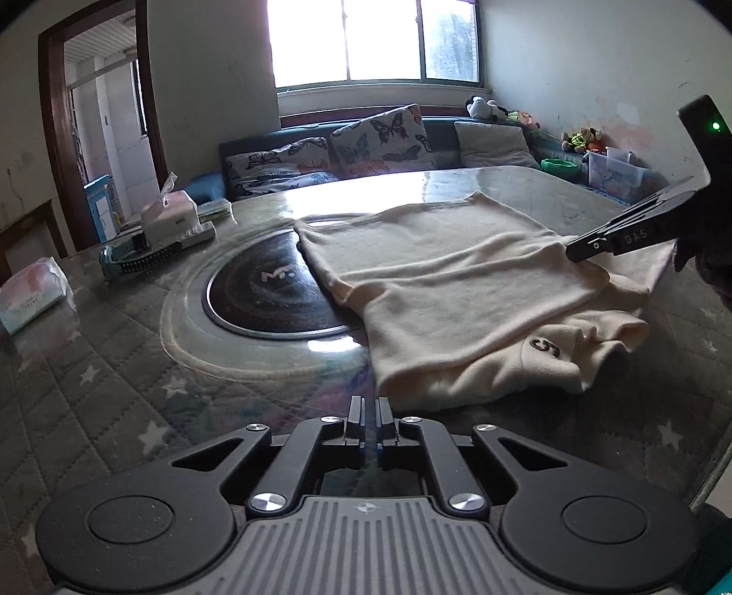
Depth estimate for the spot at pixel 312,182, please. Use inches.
64.6 inches.
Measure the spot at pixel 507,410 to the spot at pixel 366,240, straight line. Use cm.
25.8 centimetres.
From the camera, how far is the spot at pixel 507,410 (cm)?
17.4 centimetres.
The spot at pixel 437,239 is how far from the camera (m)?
0.362 metres.
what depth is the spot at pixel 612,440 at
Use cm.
14.5 centimetres.
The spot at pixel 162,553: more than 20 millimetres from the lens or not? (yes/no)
Yes.
